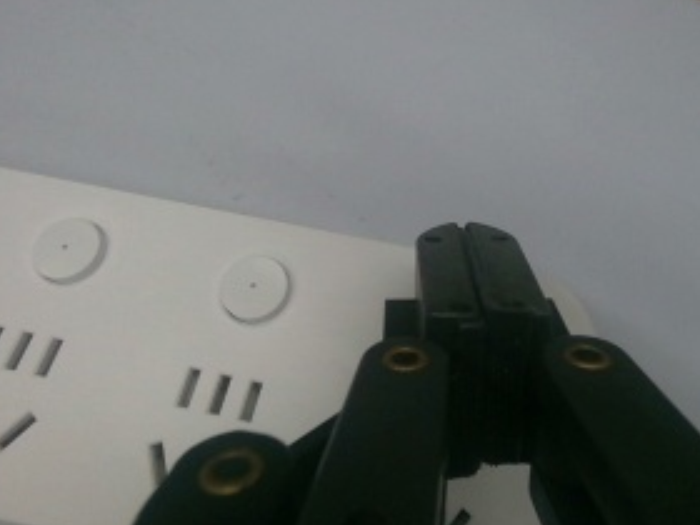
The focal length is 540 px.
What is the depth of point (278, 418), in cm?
10.2
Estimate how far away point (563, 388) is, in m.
0.06
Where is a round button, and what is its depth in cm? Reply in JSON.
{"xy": [253, 291], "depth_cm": 11.2}
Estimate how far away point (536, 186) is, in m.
0.16
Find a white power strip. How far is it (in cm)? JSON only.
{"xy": [108, 326], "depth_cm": 10.9}
